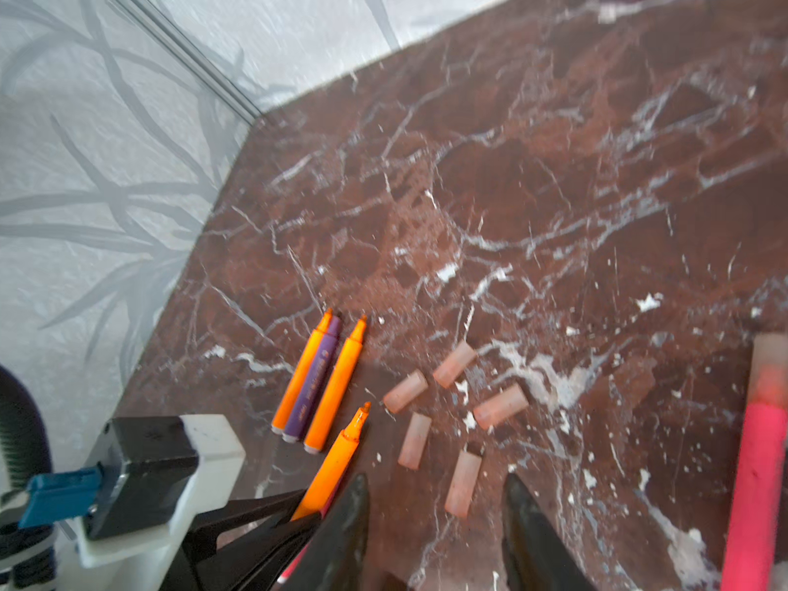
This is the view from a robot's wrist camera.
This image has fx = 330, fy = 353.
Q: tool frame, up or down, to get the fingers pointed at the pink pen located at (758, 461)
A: down
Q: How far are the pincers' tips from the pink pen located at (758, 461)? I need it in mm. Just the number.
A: 172
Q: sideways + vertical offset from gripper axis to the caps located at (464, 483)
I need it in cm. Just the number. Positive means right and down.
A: [2.5, 12.3]
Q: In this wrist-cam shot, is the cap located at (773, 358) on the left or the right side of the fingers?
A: right
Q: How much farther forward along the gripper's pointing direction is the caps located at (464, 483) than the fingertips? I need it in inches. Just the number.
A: 3.5
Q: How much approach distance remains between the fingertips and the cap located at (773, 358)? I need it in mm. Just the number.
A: 76
